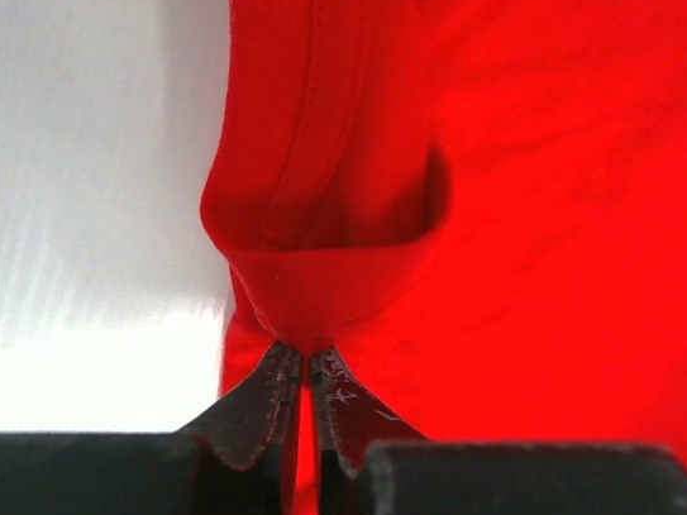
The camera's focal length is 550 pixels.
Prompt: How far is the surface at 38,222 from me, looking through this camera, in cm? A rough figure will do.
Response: 13

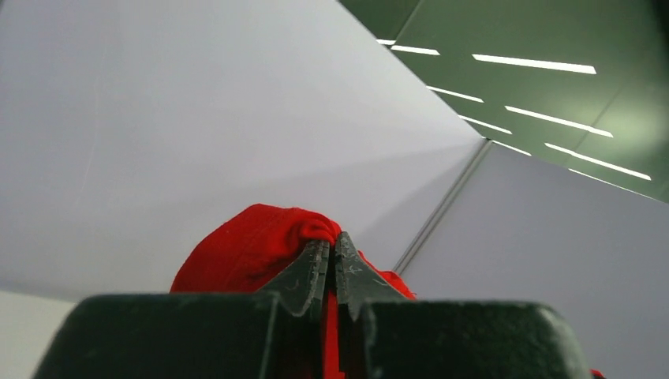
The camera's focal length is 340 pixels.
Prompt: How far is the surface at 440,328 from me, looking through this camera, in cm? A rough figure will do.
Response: 3

